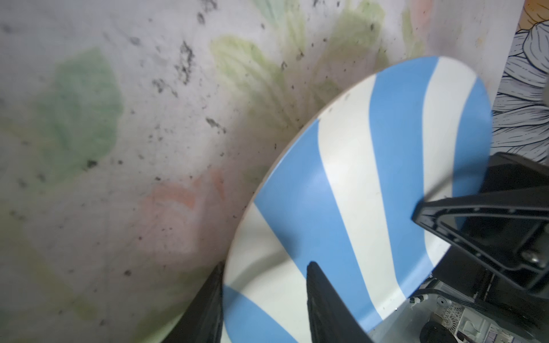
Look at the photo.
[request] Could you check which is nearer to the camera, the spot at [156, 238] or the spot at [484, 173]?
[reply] the spot at [156, 238]
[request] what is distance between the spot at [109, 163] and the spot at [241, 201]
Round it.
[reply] 2 inches
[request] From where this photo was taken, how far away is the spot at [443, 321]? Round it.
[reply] 23 inches
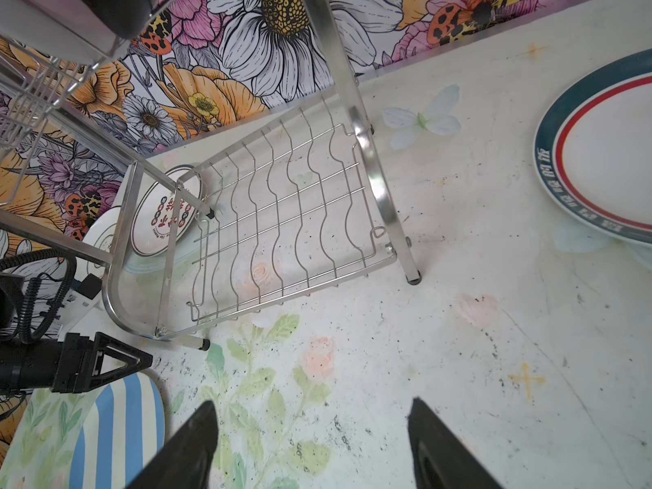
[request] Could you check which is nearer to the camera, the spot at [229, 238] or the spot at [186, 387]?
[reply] the spot at [186, 387]
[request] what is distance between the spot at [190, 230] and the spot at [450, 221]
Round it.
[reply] 17 inches
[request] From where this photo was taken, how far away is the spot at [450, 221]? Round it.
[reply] 13 inches
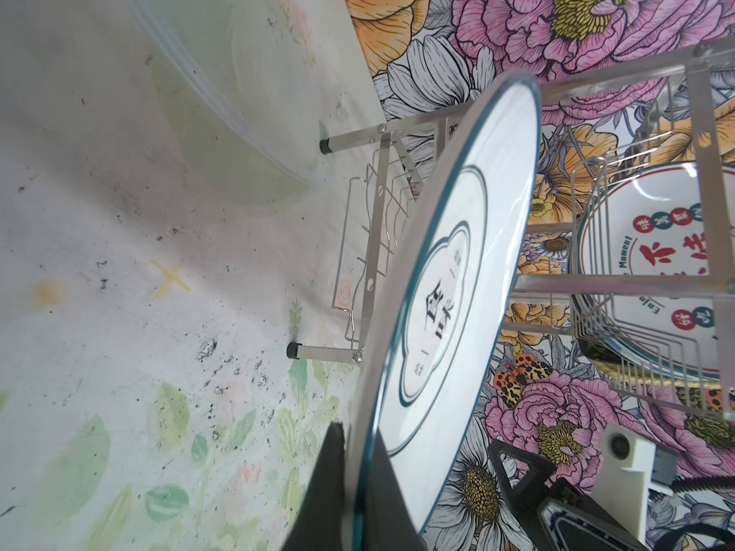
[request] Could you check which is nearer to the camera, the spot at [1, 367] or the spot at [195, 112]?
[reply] the spot at [1, 367]
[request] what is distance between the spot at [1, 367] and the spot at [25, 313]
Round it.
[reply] 1 inch
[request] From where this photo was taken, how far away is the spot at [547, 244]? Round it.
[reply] 31 inches
